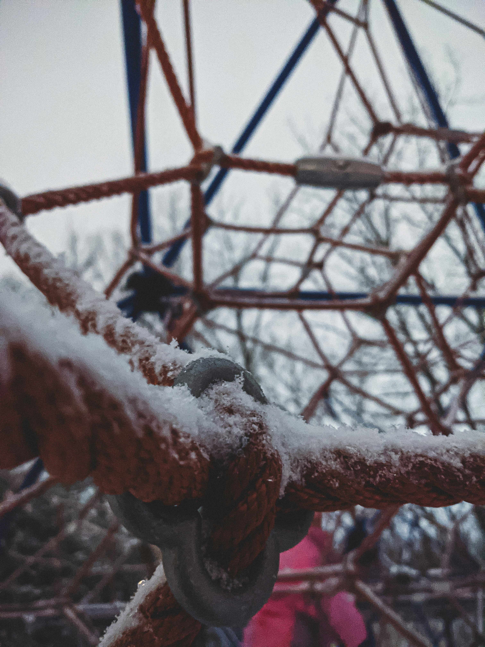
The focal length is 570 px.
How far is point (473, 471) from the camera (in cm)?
18.3
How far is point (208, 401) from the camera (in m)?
0.165
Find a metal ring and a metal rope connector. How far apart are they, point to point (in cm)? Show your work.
Metal ring: pixel (209, 589), depth ≈ 16.0 cm
Metal rope connector: pixel (189, 528), depth ≈ 16.1 cm
Gap in the image plane ≈ 1.8 cm
Depth gap = 16.1 - 16.0 = 0.1 cm
Distance = √(gap in the image plane² + depth gap²) = √(1.8² + 0.1²) = 1.8 cm
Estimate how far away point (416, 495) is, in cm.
18.1
